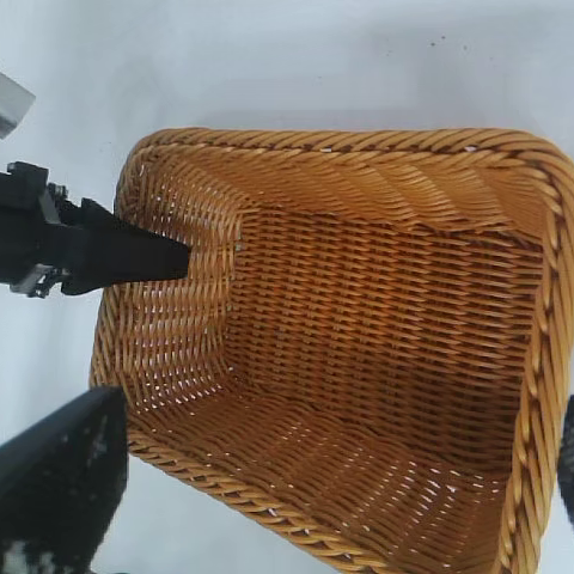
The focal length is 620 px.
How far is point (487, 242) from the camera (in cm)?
31.4
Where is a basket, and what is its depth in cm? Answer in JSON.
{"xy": [349, 373], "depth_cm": 35.6}
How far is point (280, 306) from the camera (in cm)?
38.7
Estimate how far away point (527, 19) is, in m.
0.315
